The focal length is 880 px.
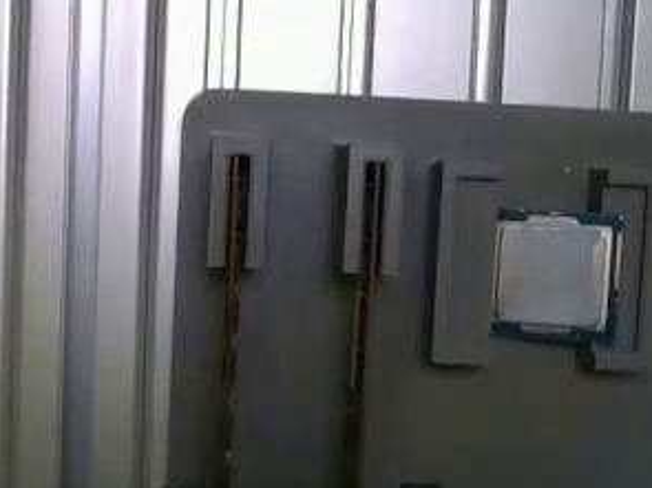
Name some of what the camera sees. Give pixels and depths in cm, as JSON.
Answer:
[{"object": "ram", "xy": [228, 341], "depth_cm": 24.8}, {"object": "square silver processor chip", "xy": [553, 274], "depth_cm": 25.4}]

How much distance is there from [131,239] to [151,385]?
4.4 cm

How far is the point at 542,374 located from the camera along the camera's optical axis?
264mm

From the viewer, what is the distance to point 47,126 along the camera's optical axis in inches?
9.74

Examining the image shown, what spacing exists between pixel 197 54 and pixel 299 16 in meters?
0.032

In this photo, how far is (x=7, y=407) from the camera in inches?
9.88

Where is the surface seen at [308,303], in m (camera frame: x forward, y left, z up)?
(0.252, 0.005, -0.017)

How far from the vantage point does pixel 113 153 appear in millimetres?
250

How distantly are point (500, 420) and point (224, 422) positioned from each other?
0.082 m

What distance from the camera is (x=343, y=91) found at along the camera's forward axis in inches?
10.15

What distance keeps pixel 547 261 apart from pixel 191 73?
0.378 feet

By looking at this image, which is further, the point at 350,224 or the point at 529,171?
the point at 529,171

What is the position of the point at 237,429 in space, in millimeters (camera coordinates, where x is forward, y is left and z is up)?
(253, 26, -54)

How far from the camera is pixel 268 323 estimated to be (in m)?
0.252

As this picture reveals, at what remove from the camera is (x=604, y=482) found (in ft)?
0.883

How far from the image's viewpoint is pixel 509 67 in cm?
26.4
